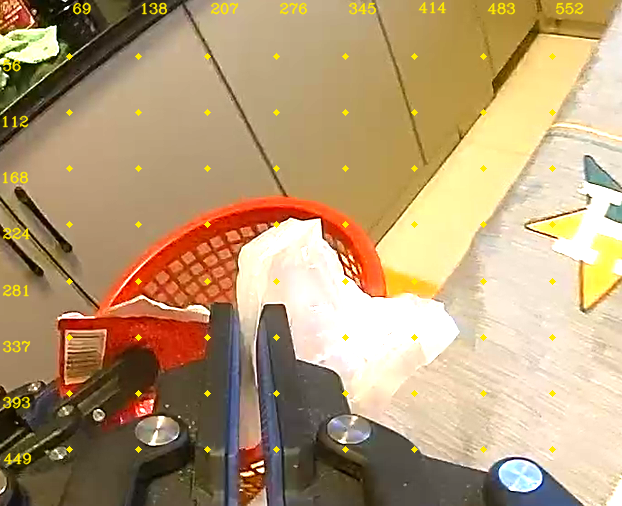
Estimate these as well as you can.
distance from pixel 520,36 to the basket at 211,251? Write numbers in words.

fifty-eight inches

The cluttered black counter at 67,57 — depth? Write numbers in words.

twenty-six inches

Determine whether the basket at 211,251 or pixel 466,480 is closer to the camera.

pixel 466,480

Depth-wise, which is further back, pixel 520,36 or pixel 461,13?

pixel 520,36

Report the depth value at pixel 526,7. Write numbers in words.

fifty-nine inches

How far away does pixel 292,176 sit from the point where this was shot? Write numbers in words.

forty-one inches

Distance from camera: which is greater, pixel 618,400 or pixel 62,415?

pixel 618,400

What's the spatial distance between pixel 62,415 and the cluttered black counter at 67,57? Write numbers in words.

twenty-five inches

